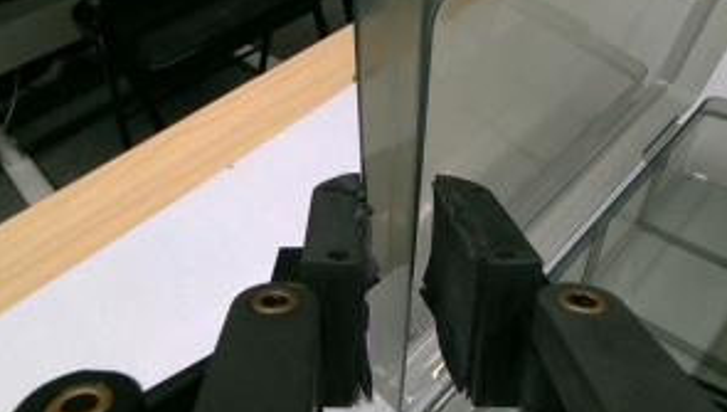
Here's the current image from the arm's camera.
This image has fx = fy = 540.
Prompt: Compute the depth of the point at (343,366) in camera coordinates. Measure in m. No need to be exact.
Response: 0.08 m

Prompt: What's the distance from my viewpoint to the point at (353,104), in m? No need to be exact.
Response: 0.33 m

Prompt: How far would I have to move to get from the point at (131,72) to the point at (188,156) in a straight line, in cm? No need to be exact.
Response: 73 cm

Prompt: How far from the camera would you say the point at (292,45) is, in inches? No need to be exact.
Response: 68 in

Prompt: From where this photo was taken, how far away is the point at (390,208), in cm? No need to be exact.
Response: 10 cm

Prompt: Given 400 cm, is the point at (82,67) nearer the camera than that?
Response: Yes

